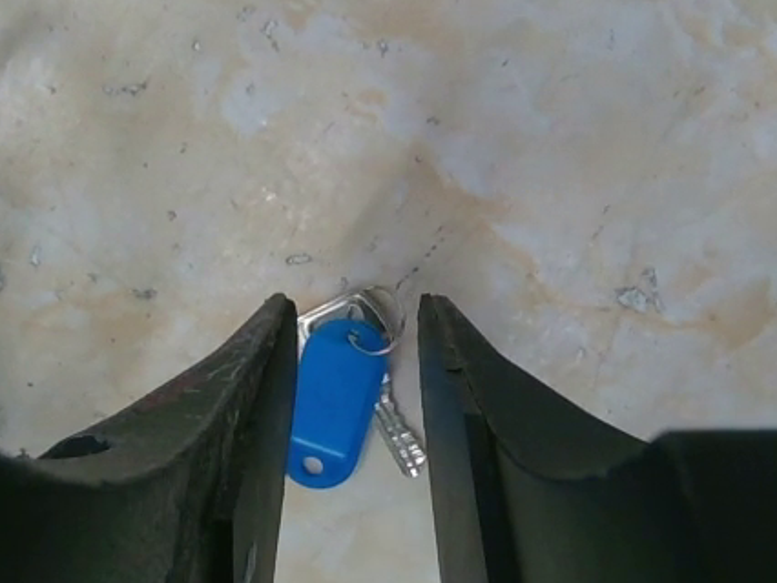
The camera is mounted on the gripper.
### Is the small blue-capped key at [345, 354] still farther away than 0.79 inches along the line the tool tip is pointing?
no

